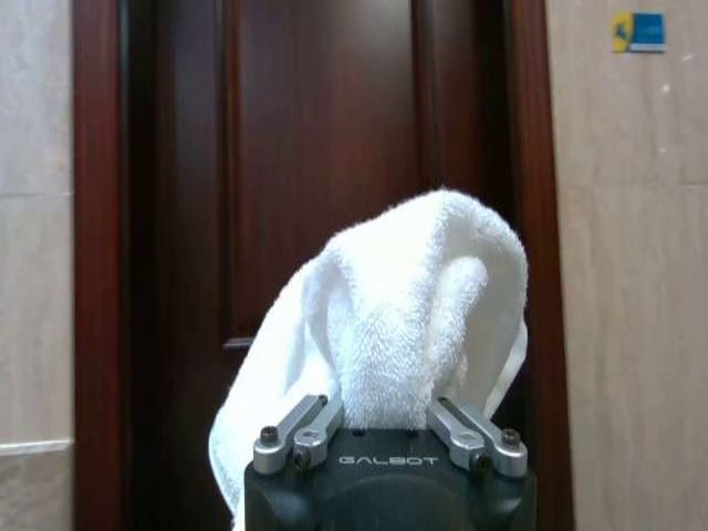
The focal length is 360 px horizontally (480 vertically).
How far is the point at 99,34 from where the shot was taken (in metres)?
0.61

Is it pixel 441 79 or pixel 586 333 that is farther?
pixel 441 79

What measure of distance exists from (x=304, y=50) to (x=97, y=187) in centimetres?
42.9

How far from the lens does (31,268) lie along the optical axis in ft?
1.93

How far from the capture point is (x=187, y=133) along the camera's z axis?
0.72m

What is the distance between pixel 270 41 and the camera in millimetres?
749

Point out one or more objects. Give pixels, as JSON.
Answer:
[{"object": "towel", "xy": [403, 321]}]

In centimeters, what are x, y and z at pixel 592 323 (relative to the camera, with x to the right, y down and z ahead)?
(45.7, 7.7, 69.2)

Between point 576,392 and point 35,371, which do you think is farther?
point 576,392

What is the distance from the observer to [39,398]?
571 mm

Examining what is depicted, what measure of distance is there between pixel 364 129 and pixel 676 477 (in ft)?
2.63

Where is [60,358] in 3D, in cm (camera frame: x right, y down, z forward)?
(-47.1, 10.6, 57.9)

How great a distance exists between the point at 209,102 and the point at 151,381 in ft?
1.36

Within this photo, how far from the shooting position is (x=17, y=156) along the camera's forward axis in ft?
1.99

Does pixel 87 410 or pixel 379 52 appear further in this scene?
pixel 379 52

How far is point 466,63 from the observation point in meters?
0.77

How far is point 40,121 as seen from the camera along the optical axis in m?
0.61

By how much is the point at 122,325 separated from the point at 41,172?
0.24 meters
